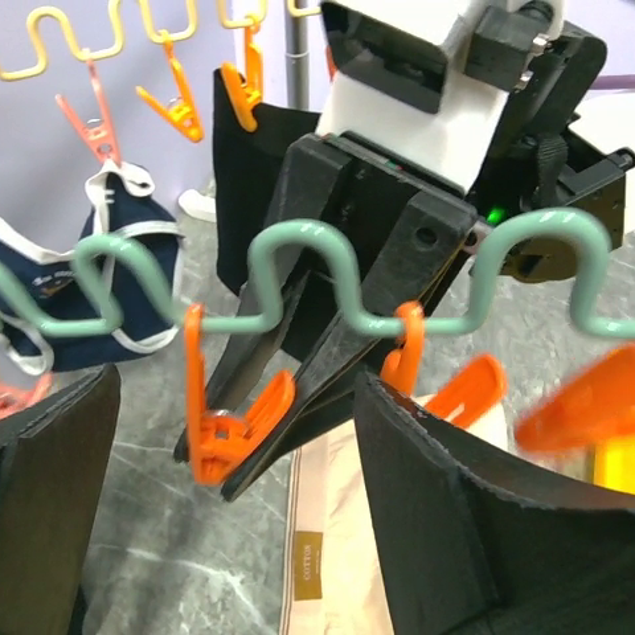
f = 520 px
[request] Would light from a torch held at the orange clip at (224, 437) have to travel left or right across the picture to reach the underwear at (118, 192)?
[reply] left
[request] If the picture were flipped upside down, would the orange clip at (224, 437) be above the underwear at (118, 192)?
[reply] yes
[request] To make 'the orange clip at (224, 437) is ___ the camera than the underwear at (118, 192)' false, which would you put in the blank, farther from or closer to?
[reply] farther from
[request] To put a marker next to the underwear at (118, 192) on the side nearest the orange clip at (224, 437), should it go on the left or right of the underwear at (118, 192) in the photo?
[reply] right
